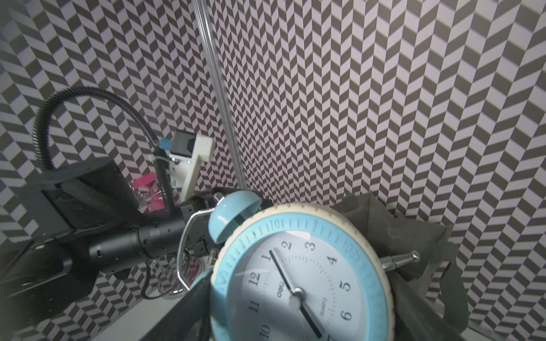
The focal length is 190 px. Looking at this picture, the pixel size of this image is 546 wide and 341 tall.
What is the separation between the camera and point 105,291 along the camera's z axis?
58.5 centimetres

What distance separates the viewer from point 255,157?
756 millimetres

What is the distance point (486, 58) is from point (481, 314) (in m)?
0.52

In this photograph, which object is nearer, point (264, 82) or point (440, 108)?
point (440, 108)

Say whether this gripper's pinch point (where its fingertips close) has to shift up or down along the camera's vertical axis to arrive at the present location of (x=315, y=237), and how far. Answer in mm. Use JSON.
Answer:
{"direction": "up", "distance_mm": 29}

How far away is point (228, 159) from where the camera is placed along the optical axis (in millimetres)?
841

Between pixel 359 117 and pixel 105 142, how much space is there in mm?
670

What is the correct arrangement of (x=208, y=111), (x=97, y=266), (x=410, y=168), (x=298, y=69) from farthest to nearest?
(x=208, y=111) → (x=298, y=69) → (x=410, y=168) → (x=97, y=266)

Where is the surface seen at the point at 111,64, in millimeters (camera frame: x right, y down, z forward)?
(-427, -262, 491)

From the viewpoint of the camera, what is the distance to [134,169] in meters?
0.59

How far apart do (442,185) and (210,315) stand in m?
0.50

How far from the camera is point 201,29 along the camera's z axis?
628 mm

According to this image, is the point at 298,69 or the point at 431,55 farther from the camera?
the point at 298,69

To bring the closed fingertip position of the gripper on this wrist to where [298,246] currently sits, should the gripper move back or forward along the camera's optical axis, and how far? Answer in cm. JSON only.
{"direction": "back", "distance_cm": 2.2}

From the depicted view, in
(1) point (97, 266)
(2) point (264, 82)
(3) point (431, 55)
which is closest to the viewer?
(1) point (97, 266)

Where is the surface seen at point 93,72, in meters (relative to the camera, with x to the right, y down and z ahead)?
(-0.452, -0.231, 0.468)

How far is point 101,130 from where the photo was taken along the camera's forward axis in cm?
51.0

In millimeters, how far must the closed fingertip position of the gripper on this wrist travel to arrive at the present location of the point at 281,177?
604

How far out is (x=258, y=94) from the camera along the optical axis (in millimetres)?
620

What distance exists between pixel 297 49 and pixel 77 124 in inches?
22.60

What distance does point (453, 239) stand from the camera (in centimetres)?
42.5

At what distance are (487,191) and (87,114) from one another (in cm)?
90.4

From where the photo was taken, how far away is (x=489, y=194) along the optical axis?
36.2cm

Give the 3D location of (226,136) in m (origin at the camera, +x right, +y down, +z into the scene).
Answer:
(-0.212, -0.144, 0.798)

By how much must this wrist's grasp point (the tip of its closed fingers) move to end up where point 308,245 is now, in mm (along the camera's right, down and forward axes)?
(11, -25, -23)

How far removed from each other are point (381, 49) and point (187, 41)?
1.920 ft

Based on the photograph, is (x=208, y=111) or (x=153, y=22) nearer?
(x=153, y=22)
